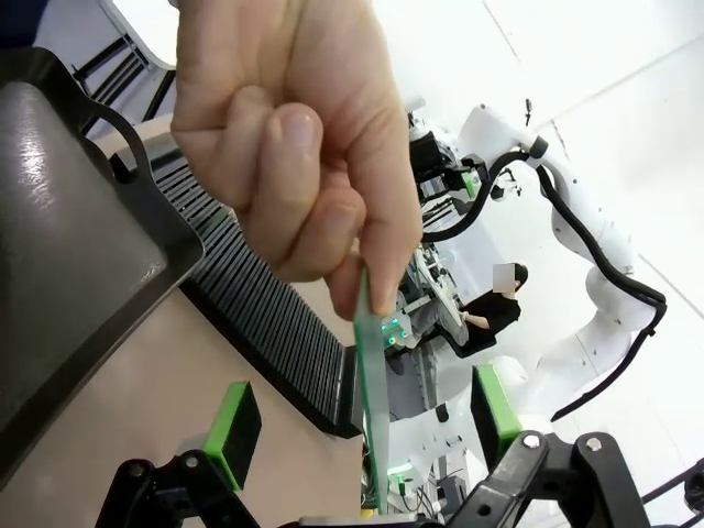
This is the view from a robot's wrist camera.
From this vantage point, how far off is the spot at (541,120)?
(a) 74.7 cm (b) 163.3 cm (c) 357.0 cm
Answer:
c
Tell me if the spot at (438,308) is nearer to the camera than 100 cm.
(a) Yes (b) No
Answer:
b
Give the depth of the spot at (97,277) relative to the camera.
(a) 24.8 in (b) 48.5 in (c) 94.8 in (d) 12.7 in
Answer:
d
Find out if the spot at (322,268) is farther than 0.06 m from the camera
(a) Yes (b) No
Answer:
a
